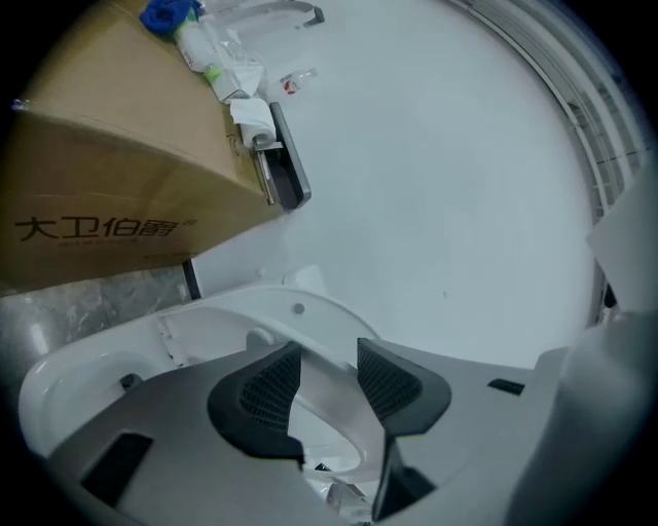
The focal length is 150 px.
- If I'm looking through this camera, how far away is the spot at (434, 304)?
- 0.427m.
- How far off is the spot at (413, 305) from whoever took this picture?
- 0.438m.
- Camera distance of the spot at (265, 203)?
- 0.349m.
- Which one's nearer, the spot at (233, 135) or the spot at (314, 252)?
- The spot at (233, 135).
- Tell me whether the spot at (244, 247) is closer to the camera than the spot at (368, 163). Reply YES or NO.
- NO.
- How far is it from the spot at (233, 135) over to the spot at (314, 252)?
- 0.359m.
